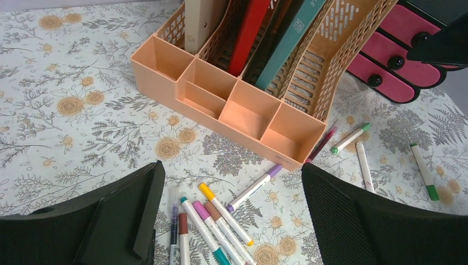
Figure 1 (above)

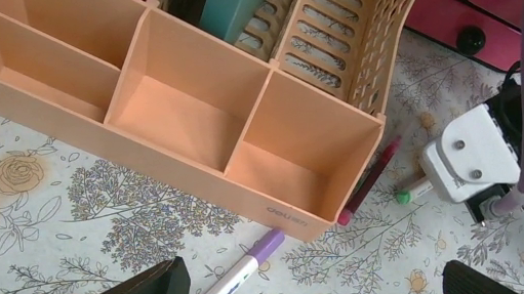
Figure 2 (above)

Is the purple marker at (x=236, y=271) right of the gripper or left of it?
Pretty sure it's left.
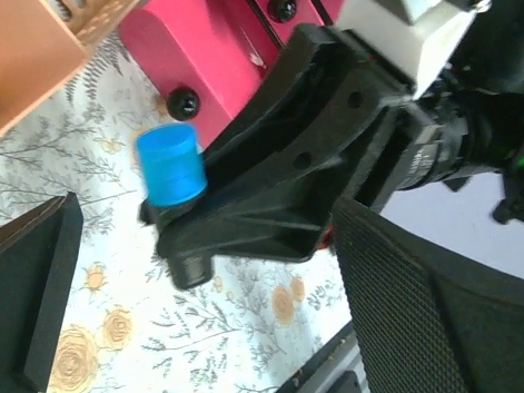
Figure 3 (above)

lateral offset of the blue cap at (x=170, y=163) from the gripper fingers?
0.014 m left, approximately.
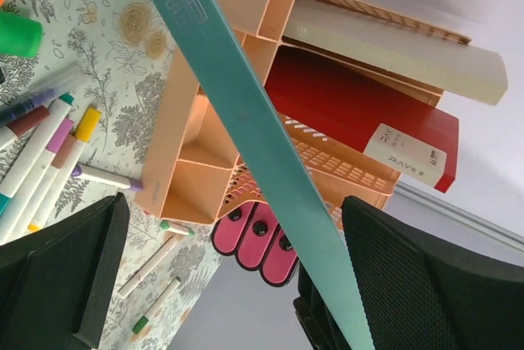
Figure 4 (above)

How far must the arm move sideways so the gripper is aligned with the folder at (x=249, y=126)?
Approximately 0.007 m right.
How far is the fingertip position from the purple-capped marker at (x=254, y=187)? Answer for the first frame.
It's 0.262 m.
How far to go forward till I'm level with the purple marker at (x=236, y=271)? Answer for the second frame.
0.079 m or so.
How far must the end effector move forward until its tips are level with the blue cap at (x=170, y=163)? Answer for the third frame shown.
0.036 m ahead.
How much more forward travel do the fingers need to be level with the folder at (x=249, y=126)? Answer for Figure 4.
Approx. 0.015 m.
